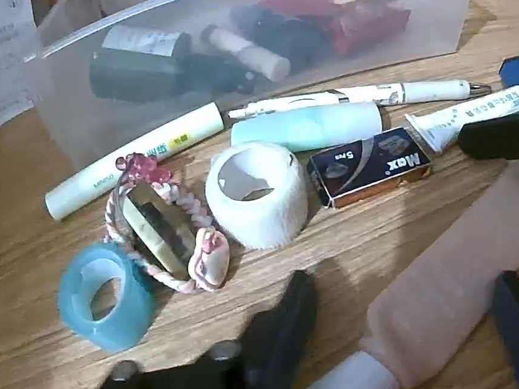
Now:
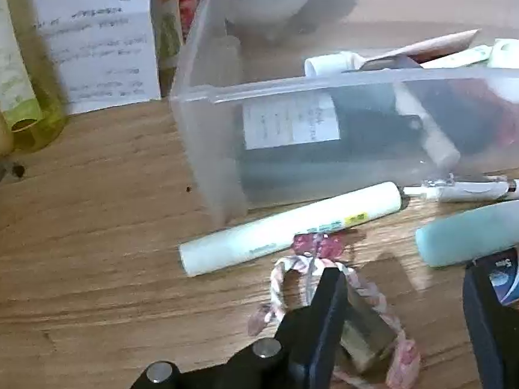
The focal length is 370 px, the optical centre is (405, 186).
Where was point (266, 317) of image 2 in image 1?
[105, 239]
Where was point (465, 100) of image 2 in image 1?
[253, 5]
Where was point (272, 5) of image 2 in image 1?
out of view
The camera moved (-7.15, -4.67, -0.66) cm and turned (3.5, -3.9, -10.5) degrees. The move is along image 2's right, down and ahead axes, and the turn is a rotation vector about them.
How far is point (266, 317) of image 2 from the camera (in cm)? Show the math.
In image 1: (105, 239)
Lens distortion: too large to triangulate
Depth by eye ≈ 14.1 cm
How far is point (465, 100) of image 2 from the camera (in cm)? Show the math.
In image 1: (253, 5)
Lens distortion: too large to triangulate
Depth by eye ≈ 16.2 cm
